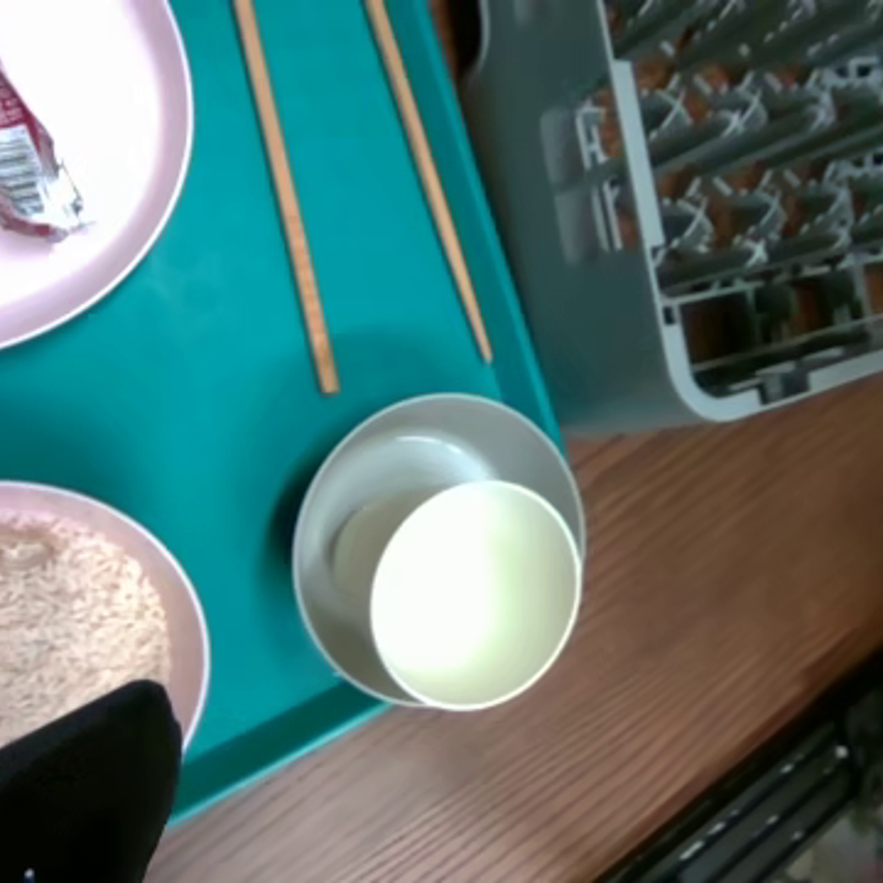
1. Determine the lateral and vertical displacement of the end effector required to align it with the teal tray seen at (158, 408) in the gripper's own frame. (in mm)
The gripper should go 150 mm left and 46 mm down.
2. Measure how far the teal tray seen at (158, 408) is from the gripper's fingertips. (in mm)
Looks like 255 mm.
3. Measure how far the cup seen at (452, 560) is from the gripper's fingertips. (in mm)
Looks like 190 mm.
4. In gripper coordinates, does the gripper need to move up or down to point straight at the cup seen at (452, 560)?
For pointing at the cup seen at (452, 560), the required vertical shift in the end effector's frame is down.
